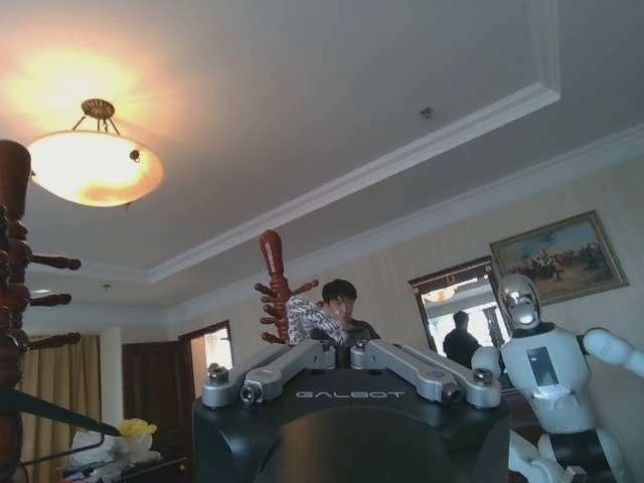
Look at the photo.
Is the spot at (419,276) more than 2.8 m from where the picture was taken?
yep
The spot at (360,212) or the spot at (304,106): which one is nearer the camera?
spot at (304,106)
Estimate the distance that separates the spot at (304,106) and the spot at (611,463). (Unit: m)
2.1
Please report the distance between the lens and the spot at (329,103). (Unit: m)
2.2
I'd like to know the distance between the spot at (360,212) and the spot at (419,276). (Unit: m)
0.8
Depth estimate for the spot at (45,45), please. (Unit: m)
1.6
